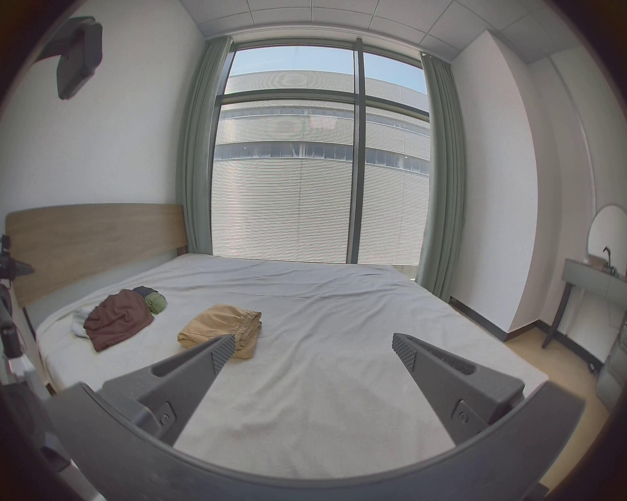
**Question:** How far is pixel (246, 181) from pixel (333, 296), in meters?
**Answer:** roughly 1.309 m

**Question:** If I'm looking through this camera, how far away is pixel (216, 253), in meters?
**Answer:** roughly 1.554 m

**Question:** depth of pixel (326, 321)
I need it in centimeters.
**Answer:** roughly 63.3 cm

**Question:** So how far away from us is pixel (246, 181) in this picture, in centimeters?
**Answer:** roughly 146.7 cm

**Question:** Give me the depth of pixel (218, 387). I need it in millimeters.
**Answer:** roughly 308 mm

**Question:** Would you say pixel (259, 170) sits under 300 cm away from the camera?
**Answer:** yep

